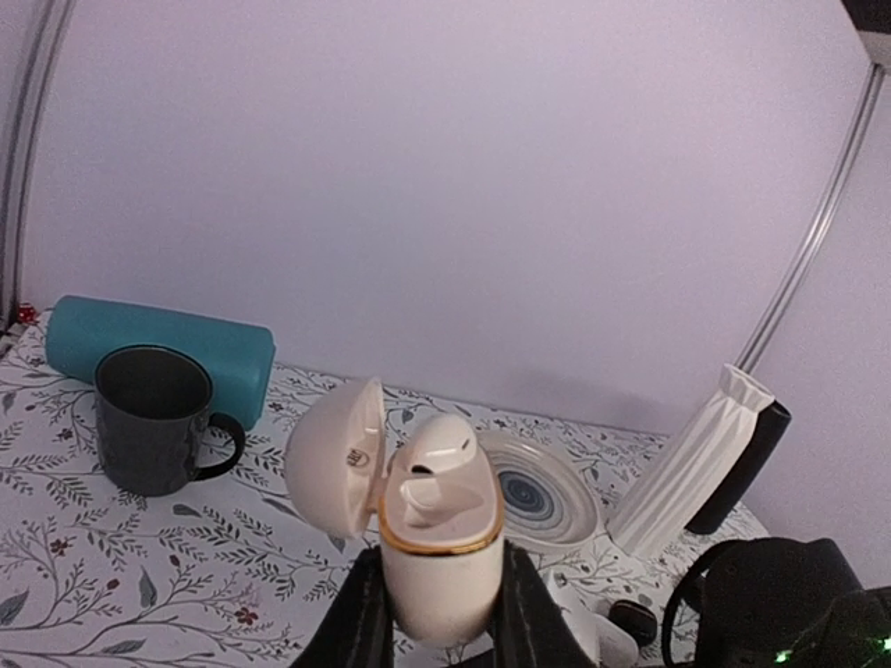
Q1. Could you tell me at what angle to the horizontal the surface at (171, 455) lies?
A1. Around 84 deg.

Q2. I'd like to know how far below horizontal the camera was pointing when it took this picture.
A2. Around 21 deg.

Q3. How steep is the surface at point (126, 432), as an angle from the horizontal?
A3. Around 86 deg.

